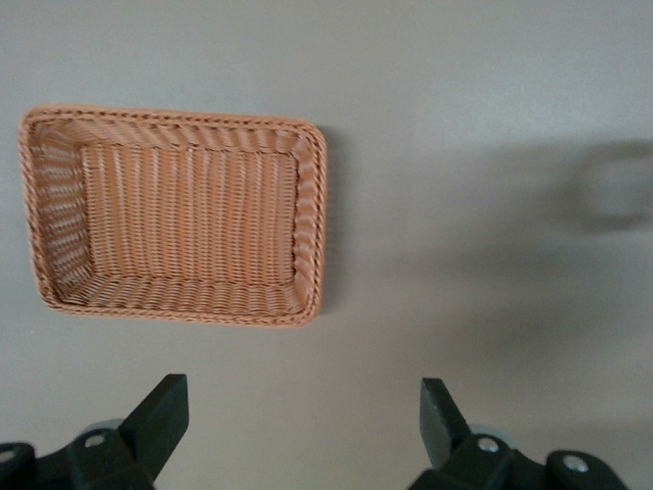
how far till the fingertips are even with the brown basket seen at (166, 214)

0.355m

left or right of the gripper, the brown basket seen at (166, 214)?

left

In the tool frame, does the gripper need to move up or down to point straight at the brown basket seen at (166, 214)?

up

